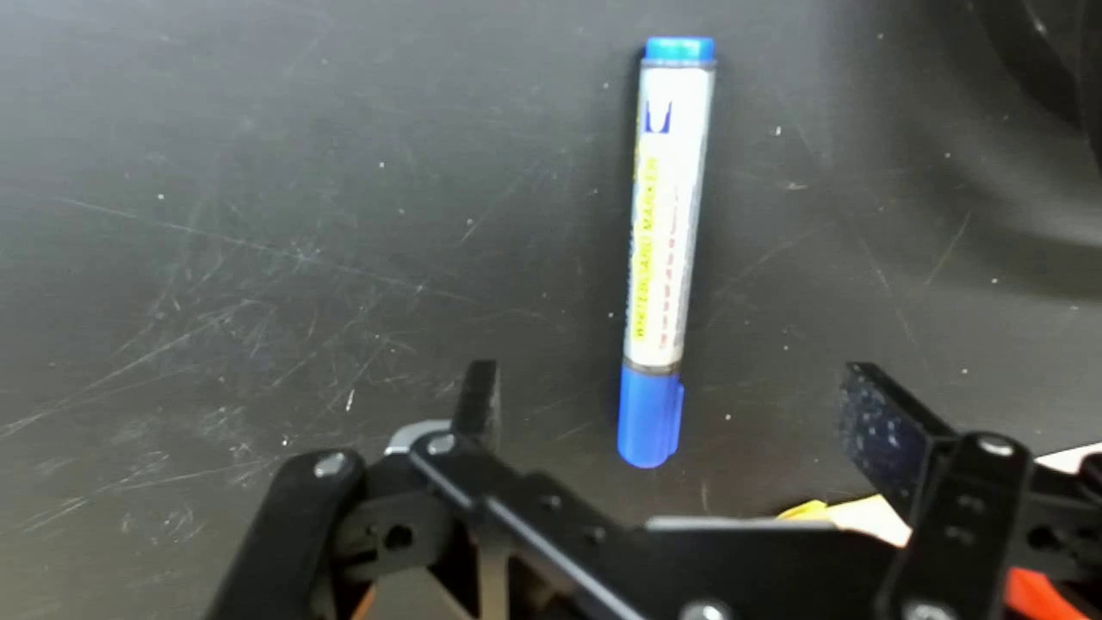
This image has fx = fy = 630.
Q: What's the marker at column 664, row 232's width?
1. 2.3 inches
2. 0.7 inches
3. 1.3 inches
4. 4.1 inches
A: 2. 0.7 inches
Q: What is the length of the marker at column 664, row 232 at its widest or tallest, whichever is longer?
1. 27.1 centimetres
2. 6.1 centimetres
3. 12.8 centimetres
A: 3. 12.8 centimetres
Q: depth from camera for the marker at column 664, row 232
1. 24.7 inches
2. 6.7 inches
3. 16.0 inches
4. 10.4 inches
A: 2. 6.7 inches
